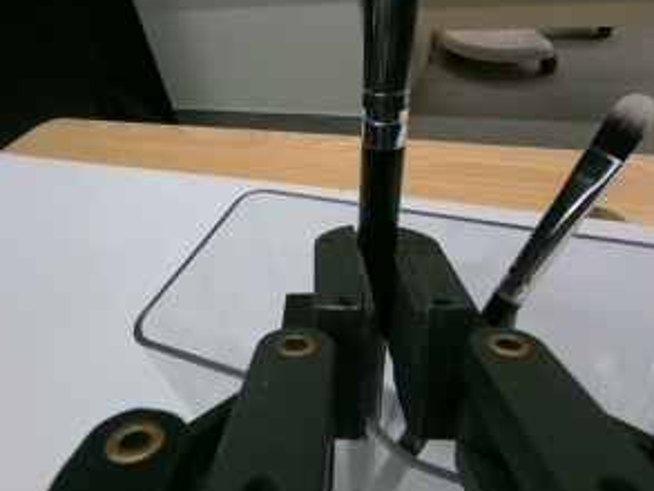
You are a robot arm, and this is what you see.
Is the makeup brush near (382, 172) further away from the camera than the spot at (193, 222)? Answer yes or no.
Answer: No
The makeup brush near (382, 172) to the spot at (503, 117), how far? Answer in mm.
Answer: 1545 mm
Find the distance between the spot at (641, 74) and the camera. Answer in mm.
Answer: 1535 mm
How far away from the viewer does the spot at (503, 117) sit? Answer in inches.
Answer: 58.5 in
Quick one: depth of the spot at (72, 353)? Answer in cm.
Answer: 25.4 cm
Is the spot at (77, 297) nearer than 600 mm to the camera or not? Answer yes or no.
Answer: Yes
